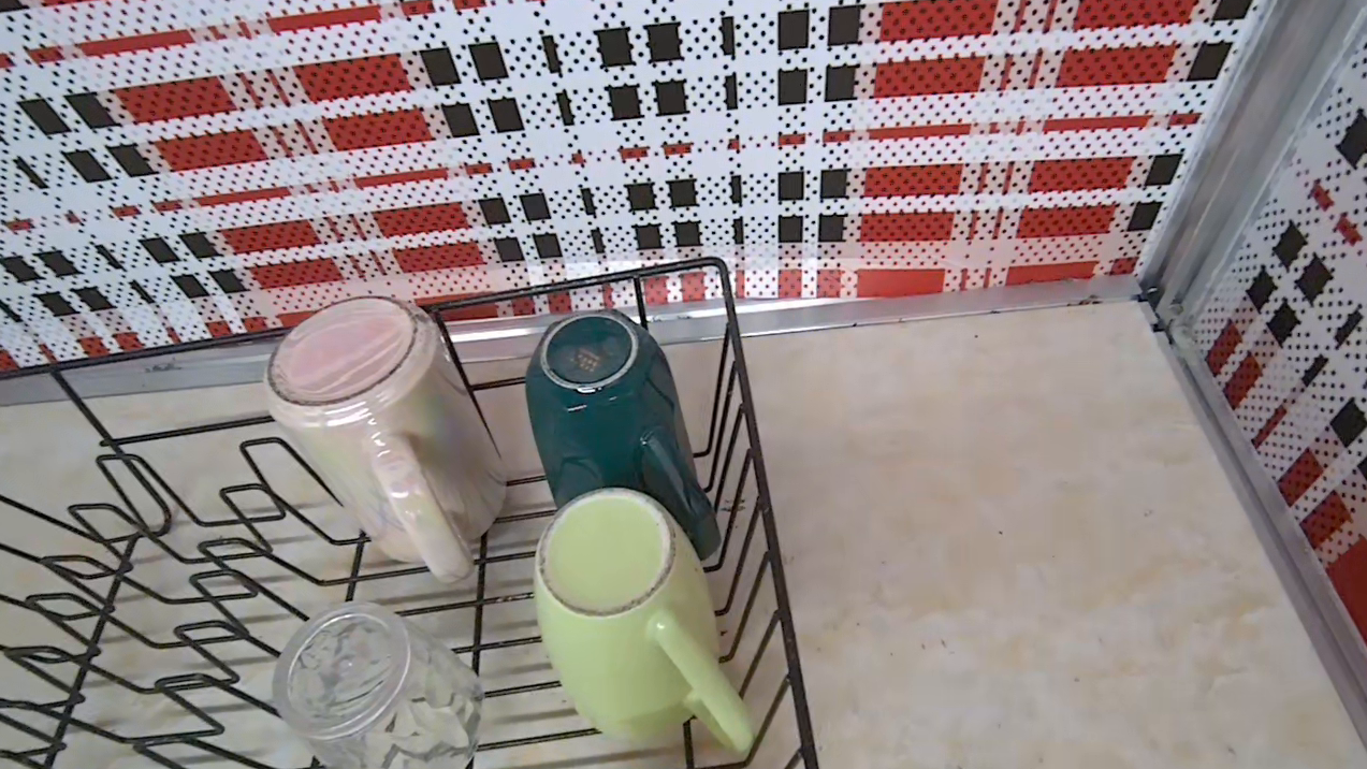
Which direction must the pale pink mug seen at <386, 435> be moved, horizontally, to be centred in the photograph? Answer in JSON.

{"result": "right"}

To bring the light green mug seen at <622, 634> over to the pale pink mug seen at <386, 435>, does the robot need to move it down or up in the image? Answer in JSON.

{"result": "up"}

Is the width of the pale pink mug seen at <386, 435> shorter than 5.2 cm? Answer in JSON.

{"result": false}

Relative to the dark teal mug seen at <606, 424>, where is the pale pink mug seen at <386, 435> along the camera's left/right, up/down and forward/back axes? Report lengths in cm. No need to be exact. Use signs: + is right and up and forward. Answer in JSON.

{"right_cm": -10, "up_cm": 0, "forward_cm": 0}

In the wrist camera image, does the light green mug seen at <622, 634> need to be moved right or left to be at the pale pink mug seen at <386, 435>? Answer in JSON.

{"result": "left"}

